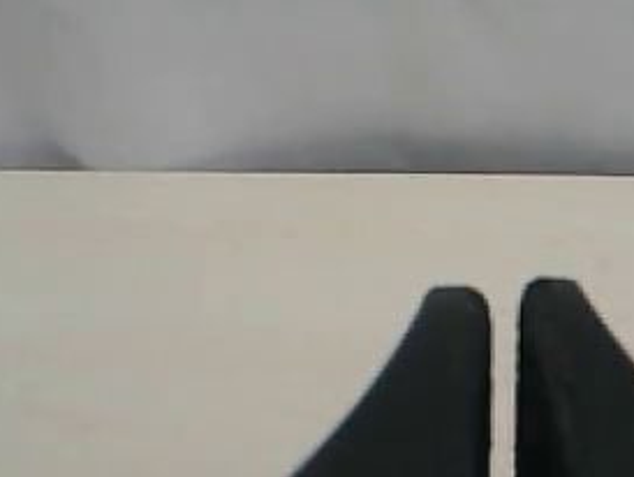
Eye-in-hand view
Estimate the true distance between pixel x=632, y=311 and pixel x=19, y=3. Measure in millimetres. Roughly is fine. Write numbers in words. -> Three hundred forty-eight millimetres
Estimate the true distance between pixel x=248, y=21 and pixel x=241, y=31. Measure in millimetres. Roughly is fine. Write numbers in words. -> Seven millimetres
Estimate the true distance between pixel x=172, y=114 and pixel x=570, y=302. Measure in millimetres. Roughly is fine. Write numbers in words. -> Five hundred fifty-three millimetres
